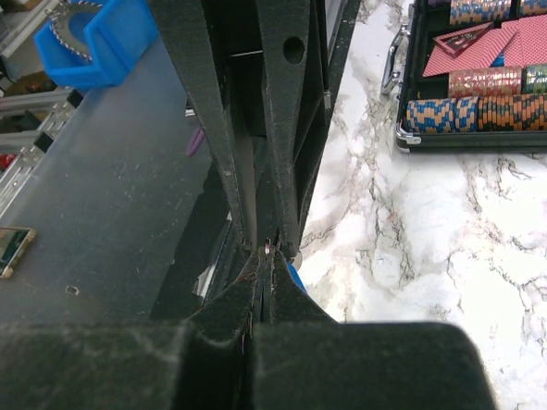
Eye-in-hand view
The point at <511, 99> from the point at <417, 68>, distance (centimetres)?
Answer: Just about 12.9 centimetres.
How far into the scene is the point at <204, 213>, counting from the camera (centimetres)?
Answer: 46.2 centimetres or so.
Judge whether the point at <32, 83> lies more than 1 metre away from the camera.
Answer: Yes
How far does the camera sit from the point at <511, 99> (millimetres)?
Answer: 342 millimetres, roughly.
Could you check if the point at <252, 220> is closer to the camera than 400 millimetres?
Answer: Yes
